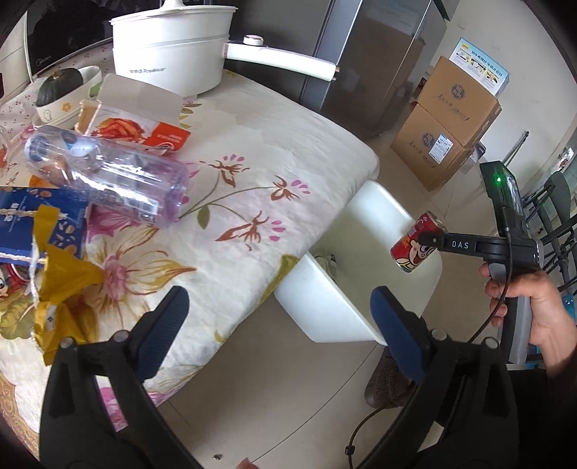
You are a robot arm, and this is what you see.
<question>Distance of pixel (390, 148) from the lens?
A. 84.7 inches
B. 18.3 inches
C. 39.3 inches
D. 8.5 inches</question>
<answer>C</answer>
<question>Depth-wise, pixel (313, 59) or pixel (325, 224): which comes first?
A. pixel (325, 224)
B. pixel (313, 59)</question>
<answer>A</answer>
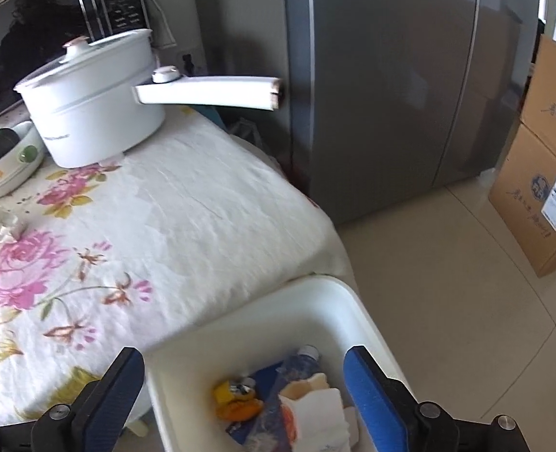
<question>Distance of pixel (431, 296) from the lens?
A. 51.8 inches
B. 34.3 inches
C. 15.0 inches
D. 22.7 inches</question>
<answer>D</answer>
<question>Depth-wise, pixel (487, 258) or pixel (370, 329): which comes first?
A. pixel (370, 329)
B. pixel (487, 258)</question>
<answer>A</answer>
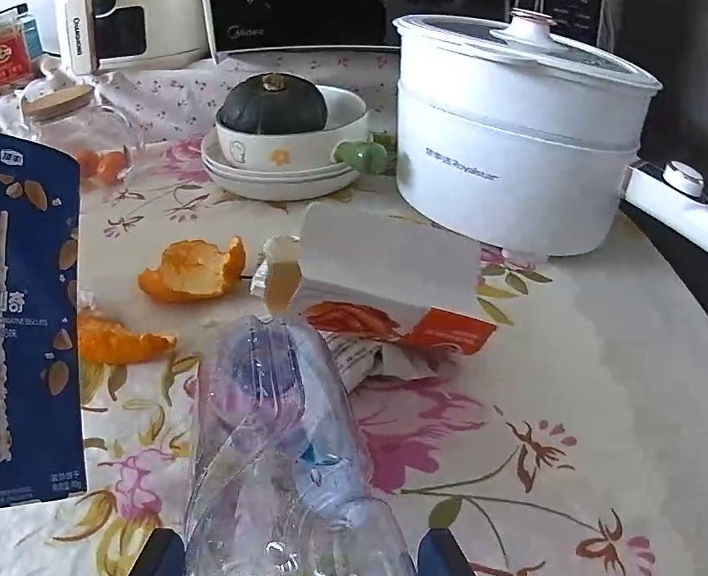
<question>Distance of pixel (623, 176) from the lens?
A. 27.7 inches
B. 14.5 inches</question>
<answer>B</answer>
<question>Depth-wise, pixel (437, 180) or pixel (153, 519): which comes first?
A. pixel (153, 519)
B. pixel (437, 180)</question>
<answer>A</answer>
